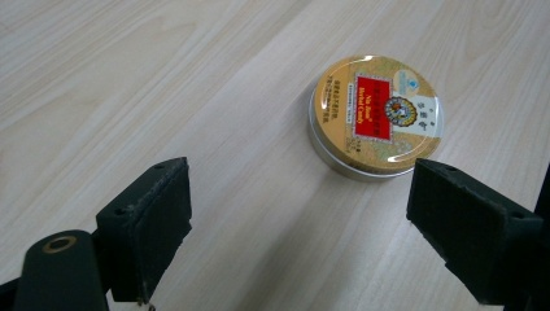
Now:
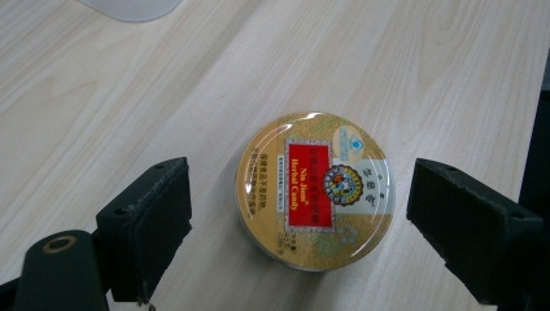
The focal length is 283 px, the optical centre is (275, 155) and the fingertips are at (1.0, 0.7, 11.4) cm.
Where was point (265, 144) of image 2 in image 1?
[338, 73]
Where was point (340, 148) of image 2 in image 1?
[399, 85]
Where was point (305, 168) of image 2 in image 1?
[370, 95]
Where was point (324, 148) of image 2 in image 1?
[386, 83]
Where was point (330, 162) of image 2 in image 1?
[390, 94]
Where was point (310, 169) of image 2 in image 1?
[374, 96]
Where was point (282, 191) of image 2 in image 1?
[350, 108]
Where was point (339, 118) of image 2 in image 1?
[399, 63]
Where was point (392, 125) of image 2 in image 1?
[440, 84]
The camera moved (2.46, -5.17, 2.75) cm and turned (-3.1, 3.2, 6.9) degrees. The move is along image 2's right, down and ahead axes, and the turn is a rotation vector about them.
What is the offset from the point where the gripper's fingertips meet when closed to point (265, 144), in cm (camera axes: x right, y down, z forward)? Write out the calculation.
In image 1: (338, 73)
Lens distortion: small
Without the rotation = (338, 73) rotated by (3.1, -3.2, -6.9) degrees = (311, 51)
Parallax in y = 51 − 144 = -93 px
Pixels from centre = 51 − 155 = -104 px
Depth = (focal length × move down − pixels from centre × move ahead) / parallax = (283 × (-5.17) − (-104) × 2.75) / (-93) = (-1463.11 − (-286)) / (-93) = -1177.11 / (-93) = 12.7 cm
Right of the camera = (x − centre x) × depth / focal length = (265 − 275) × 12.7 / 283 = -0.4 cm
Down from the camera = (y − centre y) × depth / focal length = (144 − 155) × 12.7 / 283 = -0.5 cm
Offset = (right, down, depth) − fingertips = (-0.4, -0.5, 12.7) − (1.0, 0.7, 11.4) = (-1.4, -1.2, 1.3) cm
If I closed now, would that point be between the fingertips? no
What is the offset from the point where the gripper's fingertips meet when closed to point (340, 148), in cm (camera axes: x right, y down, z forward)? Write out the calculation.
In image 1: (399, 85)
Lens distortion: small
Without the rotation = (399, 85) rotated by (3.1, -3.2, -6.9) degrees = (372, 57)
Parallax in y = 57 − 148 = -91 px
Pixels from centre = 57 − 155 = -98 px
Depth = (focal length × move down − pixels from centre × move ahead) / parallax = (283 × (-5.17) − (-98) × 2.75) / (-91) = (-1463.11 − (-269.5)) / (-91) = -1193.61 / (-91) = 13.1 cm
Right of the camera = (x − centre x) × depth / focal length = (340 − 275) × 13.1 / 283 = 3.0 cm
Down from the camera = (y − centre y) × depth / focal length = (148 − 155) × 13.1 / 283 = -0.3 cm
Offset = (right, down, depth) − fingertips = (3.0, -0.3, 13.1) − (1.0, 0.7, 11.4) = (2.0, -1.0, 1.7) cm
If I closed now, would that point be between the fingertips? no
